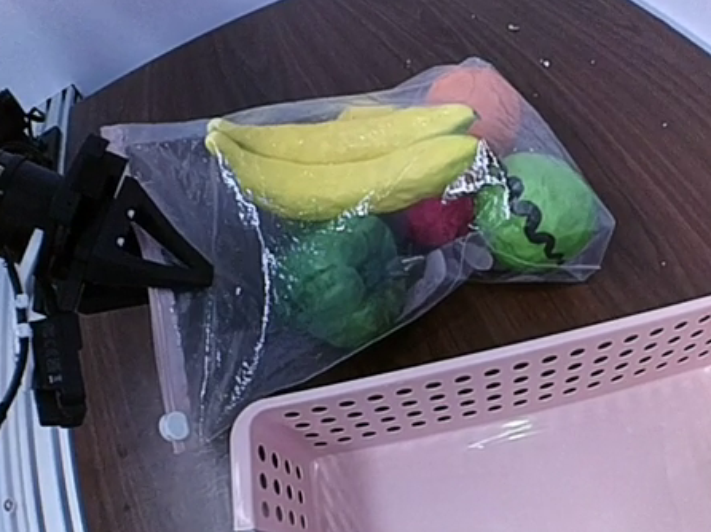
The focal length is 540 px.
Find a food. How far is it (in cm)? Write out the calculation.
Position in the image: (534, 220)
Opposite edges: (494, 253), (575, 172)
Apparent span = sqrt((575 - 494)^2 + (253 - 172)^2) = 115 px
True span: about 7.3 cm
Depth = focal length * true span / apparent span = 540 * 7.3 / 115 = 34.3 cm
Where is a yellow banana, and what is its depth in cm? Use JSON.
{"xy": [388, 183], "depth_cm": 30.8}
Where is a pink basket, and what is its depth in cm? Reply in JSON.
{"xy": [434, 510], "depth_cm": 29.7}
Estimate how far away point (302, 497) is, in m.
0.289
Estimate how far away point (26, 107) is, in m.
0.625
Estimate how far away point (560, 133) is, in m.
0.445
